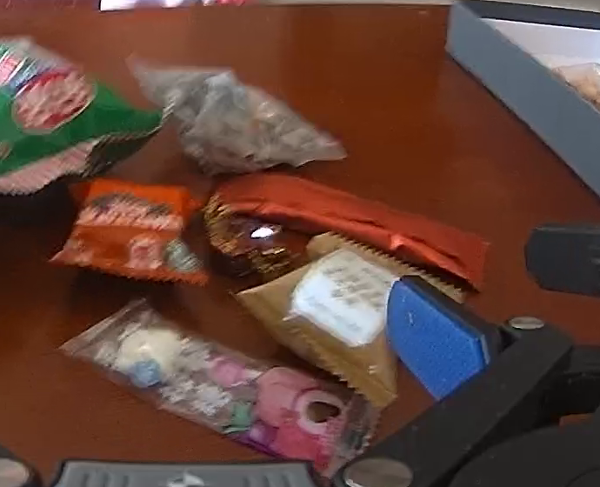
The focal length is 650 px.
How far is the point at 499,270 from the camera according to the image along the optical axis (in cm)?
27.1

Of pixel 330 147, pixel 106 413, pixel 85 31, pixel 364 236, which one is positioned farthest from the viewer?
pixel 85 31

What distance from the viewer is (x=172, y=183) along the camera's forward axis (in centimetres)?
30.1

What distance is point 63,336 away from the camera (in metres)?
0.21

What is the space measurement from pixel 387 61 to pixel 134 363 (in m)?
0.32

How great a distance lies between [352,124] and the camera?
0.36 m

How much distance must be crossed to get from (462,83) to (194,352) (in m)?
0.31

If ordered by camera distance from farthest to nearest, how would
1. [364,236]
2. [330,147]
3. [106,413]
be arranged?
[330,147]
[364,236]
[106,413]

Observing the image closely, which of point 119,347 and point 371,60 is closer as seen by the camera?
point 119,347

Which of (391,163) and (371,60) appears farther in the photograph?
(371,60)

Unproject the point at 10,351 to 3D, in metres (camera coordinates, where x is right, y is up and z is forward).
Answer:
(-0.096, -0.040, 0.203)

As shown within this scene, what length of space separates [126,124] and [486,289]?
0.17 m

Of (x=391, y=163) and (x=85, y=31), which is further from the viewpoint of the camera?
(x=85, y=31)

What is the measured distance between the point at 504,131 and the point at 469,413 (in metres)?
0.33

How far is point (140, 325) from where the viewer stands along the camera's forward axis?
0.21 metres

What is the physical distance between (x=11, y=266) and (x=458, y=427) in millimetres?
205

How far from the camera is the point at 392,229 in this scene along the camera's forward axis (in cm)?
26.6

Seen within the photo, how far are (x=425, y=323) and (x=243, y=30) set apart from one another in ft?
1.28

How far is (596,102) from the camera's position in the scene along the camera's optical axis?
1.150 ft

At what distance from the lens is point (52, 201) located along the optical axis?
0.889 ft

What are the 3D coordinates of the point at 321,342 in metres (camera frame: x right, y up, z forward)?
(0.007, -0.031, 0.202)

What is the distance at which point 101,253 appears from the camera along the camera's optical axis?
225mm

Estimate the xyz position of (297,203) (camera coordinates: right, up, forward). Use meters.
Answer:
(-0.001, 0.017, 0.275)
